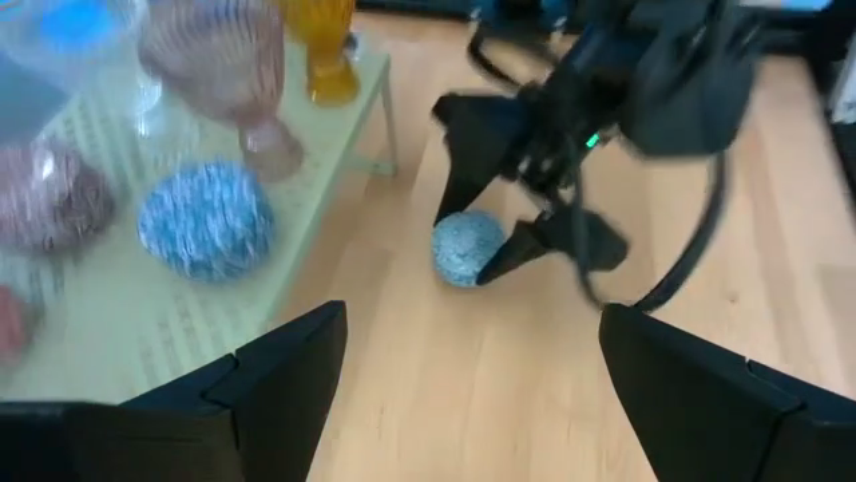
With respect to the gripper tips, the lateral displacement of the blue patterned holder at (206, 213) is 0.123 m left.
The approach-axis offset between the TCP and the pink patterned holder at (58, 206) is 0.120 m.
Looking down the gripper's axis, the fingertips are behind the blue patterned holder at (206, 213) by 0.111 m.
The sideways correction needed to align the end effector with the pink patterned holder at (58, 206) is 0.206 m left.
